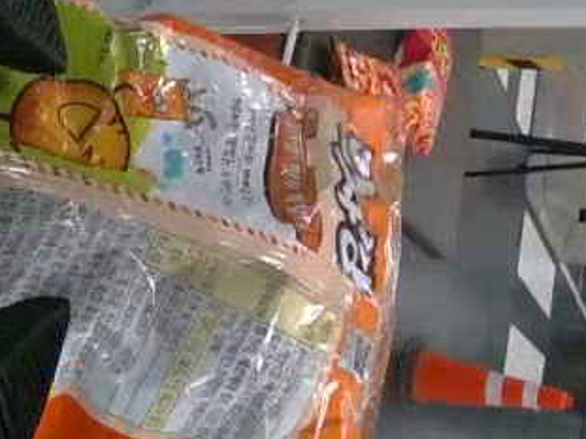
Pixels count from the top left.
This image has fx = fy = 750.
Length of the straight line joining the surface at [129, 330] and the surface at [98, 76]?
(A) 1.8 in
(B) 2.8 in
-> B
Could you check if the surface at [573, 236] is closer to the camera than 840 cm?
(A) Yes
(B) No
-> A
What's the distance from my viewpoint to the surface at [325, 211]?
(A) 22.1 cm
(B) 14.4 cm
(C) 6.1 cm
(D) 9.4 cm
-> A
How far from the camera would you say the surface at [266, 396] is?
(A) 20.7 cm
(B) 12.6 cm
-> A
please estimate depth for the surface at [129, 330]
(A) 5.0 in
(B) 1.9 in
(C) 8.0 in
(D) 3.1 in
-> C
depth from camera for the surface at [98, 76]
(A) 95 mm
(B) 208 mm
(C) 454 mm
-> B
